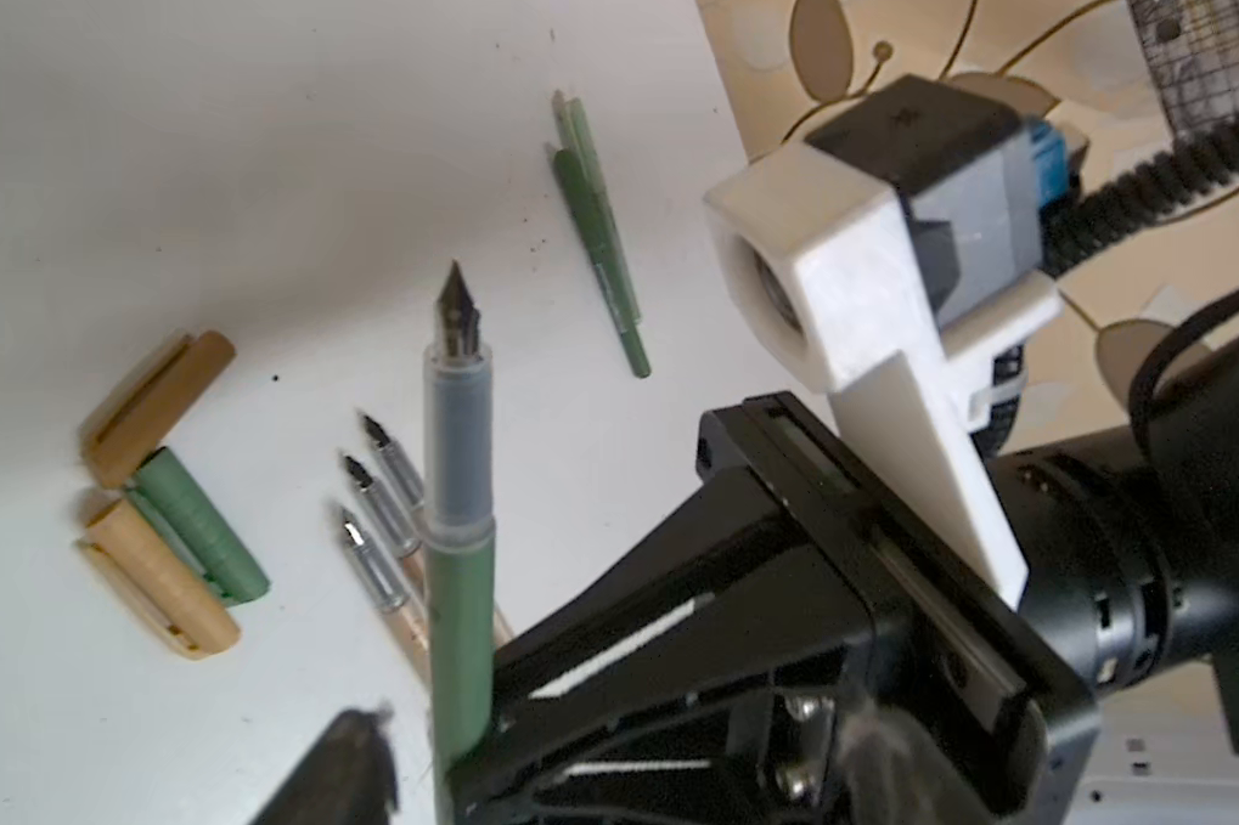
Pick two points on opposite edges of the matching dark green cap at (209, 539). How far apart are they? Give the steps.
Real span: about 5.7 cm
Opposite edges: (142, 464), (261, 597)
Span in pixels = sqrt((261 - 142)^2 + (597 - 464)^2) = 178 px
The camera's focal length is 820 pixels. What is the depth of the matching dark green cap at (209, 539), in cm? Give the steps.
Distance from the camera = focal length * real span / span in pixels = 820 * 5.7 / 178 = 26.3 cm
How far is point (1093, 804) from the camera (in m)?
0.418
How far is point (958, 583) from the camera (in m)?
0.154
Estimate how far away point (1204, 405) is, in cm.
17.5
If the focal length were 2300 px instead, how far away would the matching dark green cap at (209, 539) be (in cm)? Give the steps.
Distance from the camera = focal length * real span / span in pixels = 2300 * 5.7 / 178 = 73.7 cm
